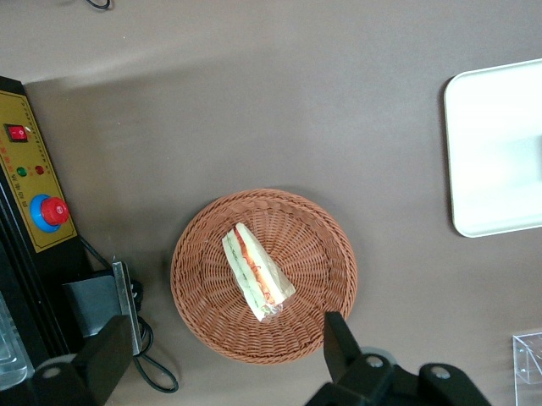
What is the true 3D distance from point (x=325, y=19) to point (x=498, y=102) in inches? Format: JSON
Answer: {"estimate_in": 11.7}
Distance of the round reddish-brown basket at pixel (x=321, y=246) from the lens in inches? Format: JSON
Answer: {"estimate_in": 21.3}
Estimate the camera's range to point (x=325, y=19). In inches, please. Format: JSON
Answer: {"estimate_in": 19.3}
distance the round reddish-brown basket at pixel (x=321, y=246) and the sandwich at pixel (x=256, y=273)
In inches, please. Format: JSON
Answer: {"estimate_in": 5.2}
The red button at pixel (x=57, y=211) from the beige tray at pixel (x=500, y=152), distance in inches? Format: JSON
Answer: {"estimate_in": 27.2}
what's the real distance point (x=262, y=88) to point (x=374, y=46)
In inches, please. Format: JSON
Answer: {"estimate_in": 7.1}
What's the distance from my viewpoint to the sandwich at pixel (x=256, y=273) in inches? Format: JSON
Answer: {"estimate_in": 18.3}
